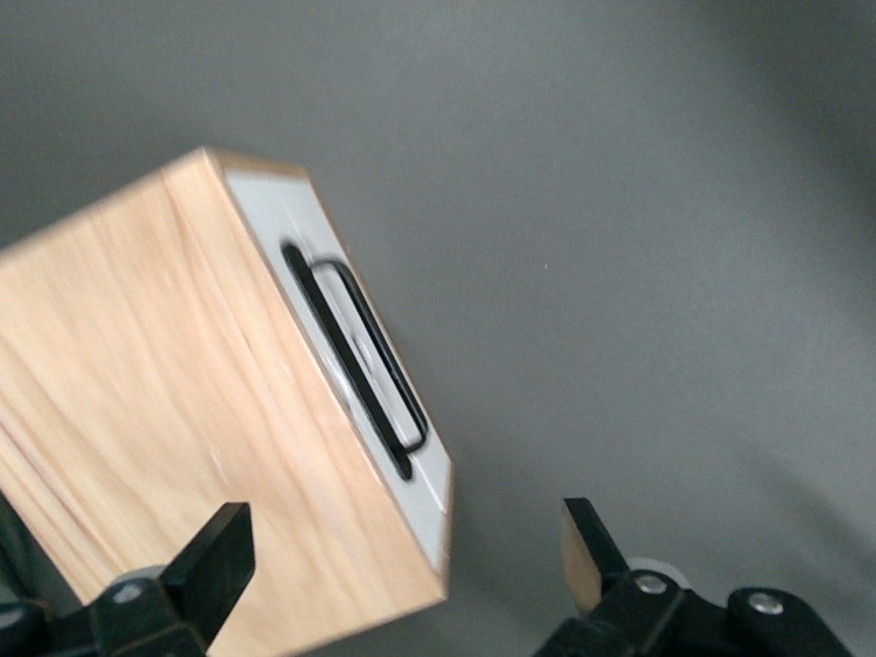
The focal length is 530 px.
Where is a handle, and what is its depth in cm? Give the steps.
Position in the image: (296, 263)
Opposite edges: (315, 260), (416, 450)
Size in pixels = sqrt((416 - 315)**2 + (450 - 260)**2) = 215 px
Physical size ~ 16.8 cm
Distance from the camera = focal length * physical size / size in pixels = 530 * 16.8 / 215 = 41.4 cm
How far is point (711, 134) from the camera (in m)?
0.496
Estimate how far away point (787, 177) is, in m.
0.501
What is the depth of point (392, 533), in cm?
38.1
